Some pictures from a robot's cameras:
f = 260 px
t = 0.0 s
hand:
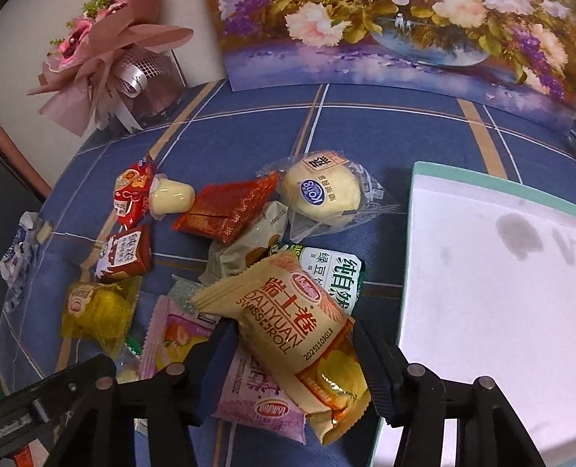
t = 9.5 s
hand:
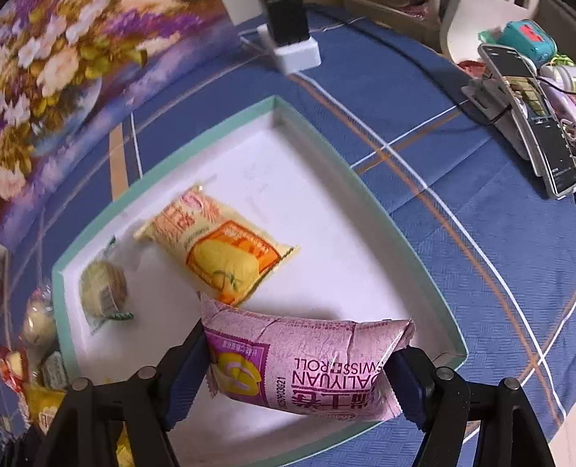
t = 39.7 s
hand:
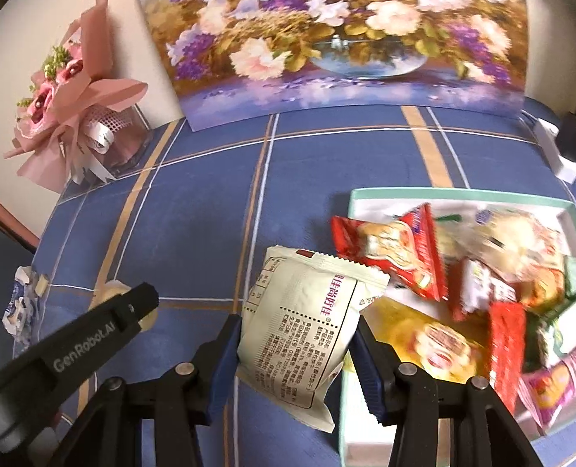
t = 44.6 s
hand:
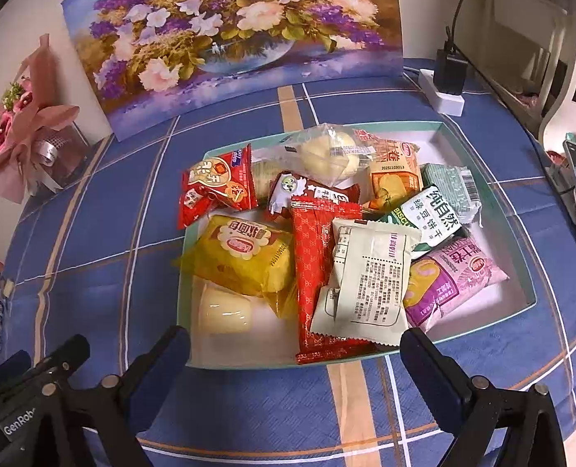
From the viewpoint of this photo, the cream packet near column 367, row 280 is 15.0 centimeters away.
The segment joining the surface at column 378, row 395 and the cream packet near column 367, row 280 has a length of 9.0 centimeters.
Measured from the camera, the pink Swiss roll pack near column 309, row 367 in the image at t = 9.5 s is 8.3 centimeters away.
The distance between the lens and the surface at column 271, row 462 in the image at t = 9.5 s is 10.5 centimeters.
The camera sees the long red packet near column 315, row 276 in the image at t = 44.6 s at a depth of 17.1 centimeters.
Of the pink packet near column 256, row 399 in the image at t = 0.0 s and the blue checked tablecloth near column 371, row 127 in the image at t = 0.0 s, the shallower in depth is the pink packet.
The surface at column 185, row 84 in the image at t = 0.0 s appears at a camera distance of 42.2 centimeters.
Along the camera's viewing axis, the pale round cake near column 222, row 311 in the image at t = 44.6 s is 18.2 centimeters out.
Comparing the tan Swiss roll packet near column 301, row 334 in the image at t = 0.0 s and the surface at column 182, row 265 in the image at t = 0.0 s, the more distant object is the surface at column 182, row 265 in the image at t = 0.0 s.
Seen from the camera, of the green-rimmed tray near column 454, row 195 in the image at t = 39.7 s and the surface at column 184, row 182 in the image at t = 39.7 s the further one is the surface at column 184, row 182 in the image at t = 39.7 s.
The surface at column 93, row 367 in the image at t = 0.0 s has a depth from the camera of 10.4 centimeters.
